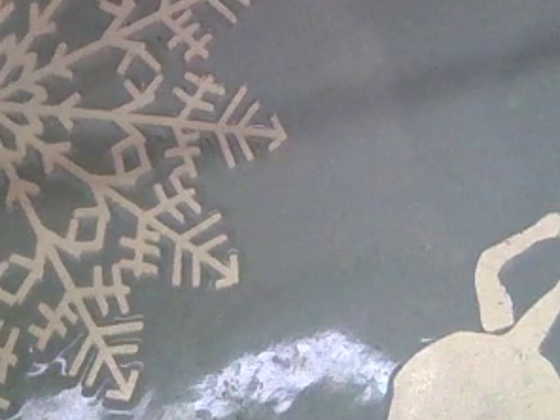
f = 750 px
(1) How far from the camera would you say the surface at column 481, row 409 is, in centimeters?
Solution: Roughly 15.9 centimeters from the viewpoint.
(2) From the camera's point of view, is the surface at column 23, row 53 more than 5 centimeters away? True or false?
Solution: True.
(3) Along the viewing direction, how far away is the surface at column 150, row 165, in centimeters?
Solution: About 10.9 centimeters.
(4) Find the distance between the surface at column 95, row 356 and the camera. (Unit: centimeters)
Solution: Roughly 10.9 centimeters from the viewpoint.
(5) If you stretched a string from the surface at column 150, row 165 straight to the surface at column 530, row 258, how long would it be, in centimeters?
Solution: 8.8 centimeters or so.
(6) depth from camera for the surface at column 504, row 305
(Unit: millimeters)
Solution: 158 millimeters.
